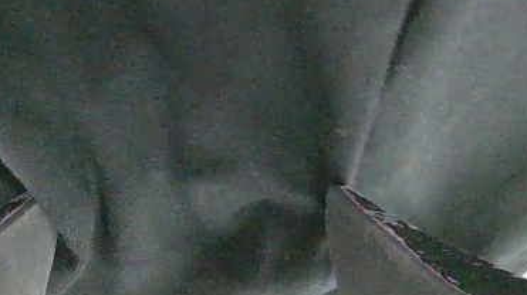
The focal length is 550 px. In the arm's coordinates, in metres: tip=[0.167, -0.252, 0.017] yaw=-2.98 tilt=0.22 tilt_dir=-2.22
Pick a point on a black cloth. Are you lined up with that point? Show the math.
Black cloth: pixel (181, 253)
Spot straight below the gripper: (184, 199)
Error right in the image ≈ -0.002 m
Error up in the image ≈ -0.019 m
Image right, in the arm's axes = (cos(yaw), sin(yaw)) = (cos(-2.98), sin(-2.98)) = (-0.987, -0.161)
Image up, in the arm's axes = (-sin(yaw), cos(yaw)) = (0.161, -0.987)
Move = error right × image right + error up × image up = -0.002 × (-0.987, -0.161) + (-0.019) × (0.161, -0.987) = (-0.001, 0.019) m
Goal = tip + move = (0.167, -0.252) + (-0.001, 0.019) = (0.166, -0.233) m
Distance to move = √((-0.001)² + 0.019²) = 0.019 m
Lined up (within 0.02 m)? 0.019 < 0.02, so yes
